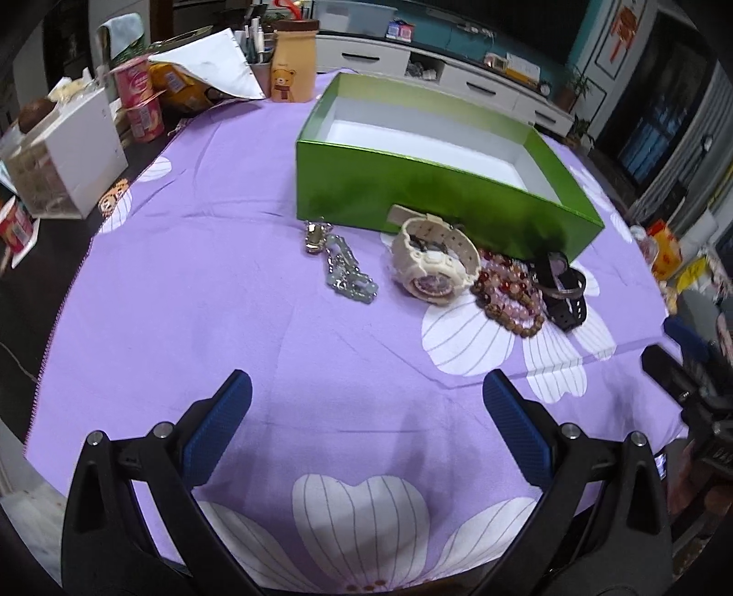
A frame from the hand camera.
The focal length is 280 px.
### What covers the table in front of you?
The table is covered with a purple cloth that has large white flowers on it.

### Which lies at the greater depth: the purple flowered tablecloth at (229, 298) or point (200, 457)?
the purple flowered tablecloth at (229, 298)

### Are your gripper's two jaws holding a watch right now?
No, they're empty.

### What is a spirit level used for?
A spirit level is used to check whether a surface is perfectly horizontal or vertical.

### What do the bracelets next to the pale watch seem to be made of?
They seem to be made of small round beads strung together.

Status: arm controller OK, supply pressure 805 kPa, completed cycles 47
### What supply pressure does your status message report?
The status message reports a supply pressure of 805 kPa.

